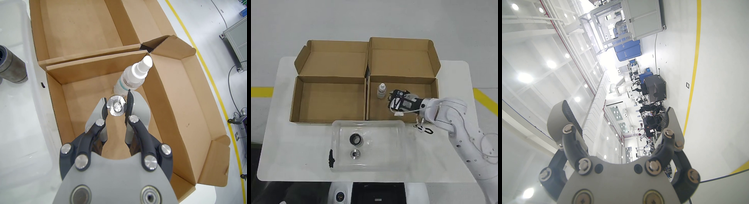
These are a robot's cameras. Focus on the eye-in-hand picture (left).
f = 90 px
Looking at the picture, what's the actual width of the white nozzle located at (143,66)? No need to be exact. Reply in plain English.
About 0.02 m, judging by the image.

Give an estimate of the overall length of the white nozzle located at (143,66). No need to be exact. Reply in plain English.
I'd guess 0.03 m.

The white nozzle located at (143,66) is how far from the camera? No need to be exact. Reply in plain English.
Close to 0.12 m.

